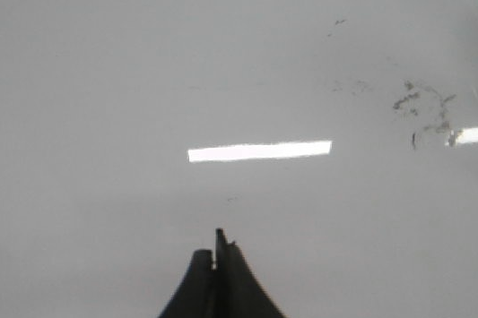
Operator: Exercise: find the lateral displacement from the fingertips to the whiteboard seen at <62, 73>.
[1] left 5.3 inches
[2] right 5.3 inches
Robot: [1]
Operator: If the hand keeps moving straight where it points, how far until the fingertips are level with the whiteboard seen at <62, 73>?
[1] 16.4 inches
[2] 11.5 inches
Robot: [2]
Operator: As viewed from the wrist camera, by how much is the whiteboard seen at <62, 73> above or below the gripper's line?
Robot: Up 0.2 inches.
